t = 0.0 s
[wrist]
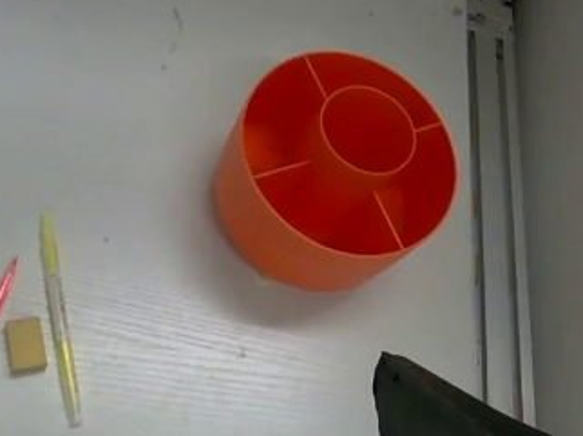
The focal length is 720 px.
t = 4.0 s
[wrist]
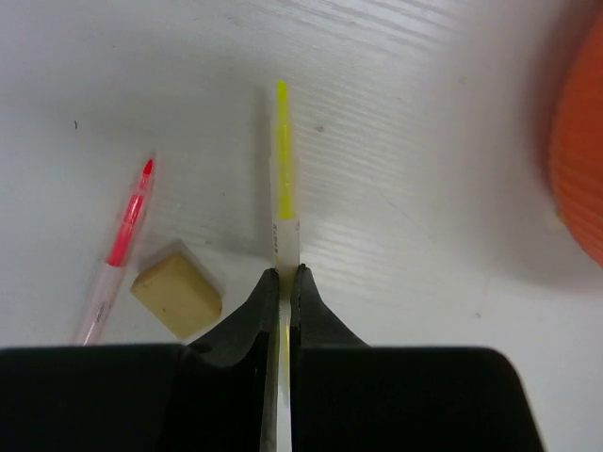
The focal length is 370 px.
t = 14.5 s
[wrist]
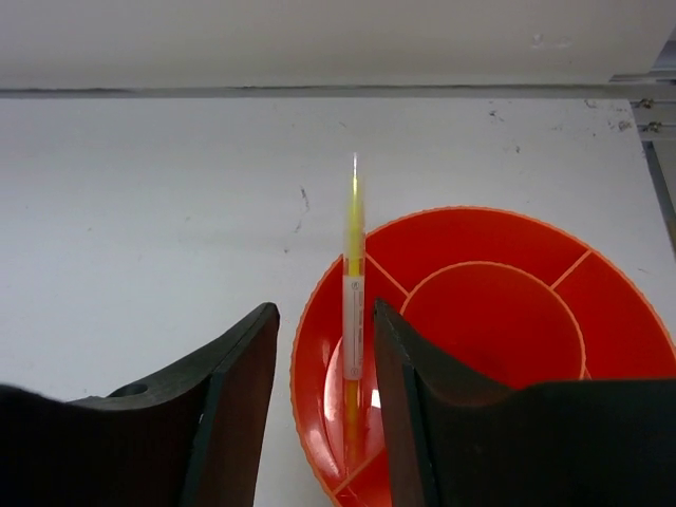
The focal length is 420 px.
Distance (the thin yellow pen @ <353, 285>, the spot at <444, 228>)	0.05 metres
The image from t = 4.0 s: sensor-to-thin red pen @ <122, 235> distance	0.15 metres
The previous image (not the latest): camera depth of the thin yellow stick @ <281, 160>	0.14 metres
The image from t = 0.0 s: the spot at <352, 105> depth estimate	0.47 metres
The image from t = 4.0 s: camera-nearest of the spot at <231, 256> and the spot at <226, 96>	The spot at <226, 96>
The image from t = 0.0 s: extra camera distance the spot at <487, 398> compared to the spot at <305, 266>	0.09 metres
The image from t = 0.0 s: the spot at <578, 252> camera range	0.60 metres
